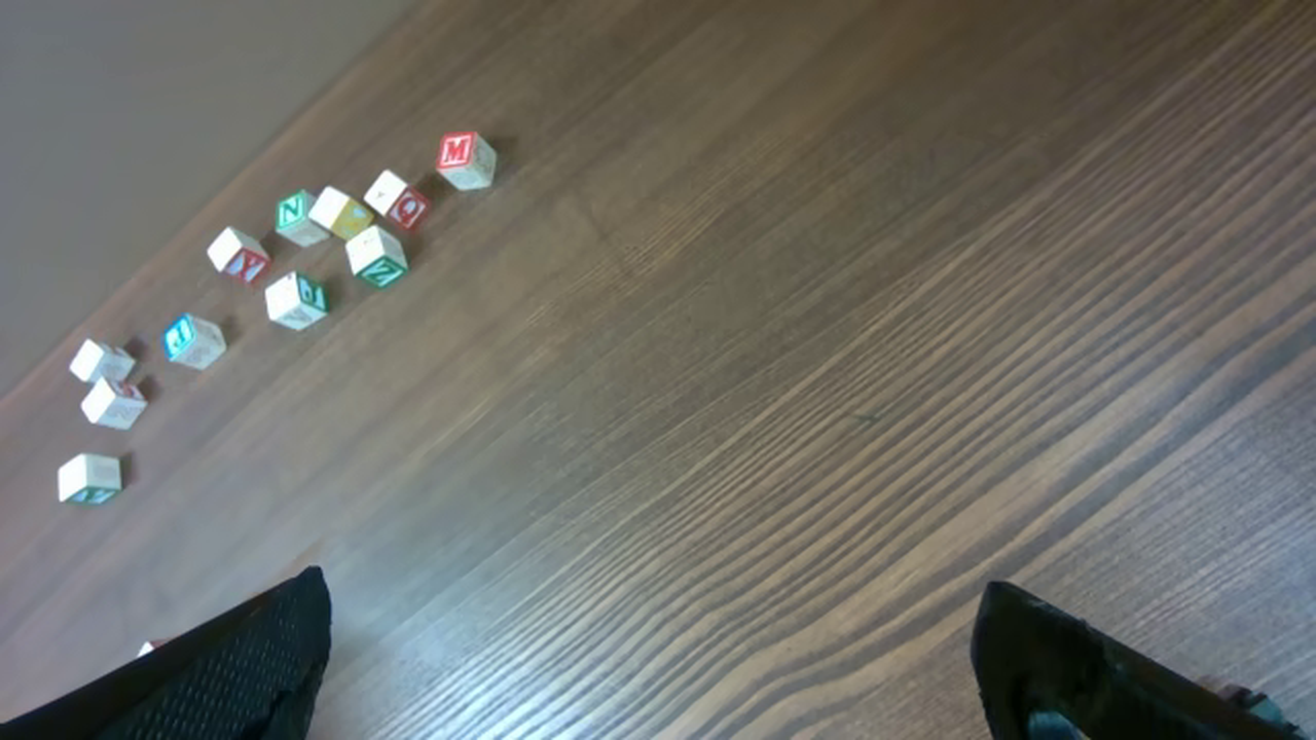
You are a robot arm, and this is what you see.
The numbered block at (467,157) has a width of 0.04 meters.
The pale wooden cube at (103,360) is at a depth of 0.58 meters.
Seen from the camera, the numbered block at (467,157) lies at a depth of 0.49 meters.
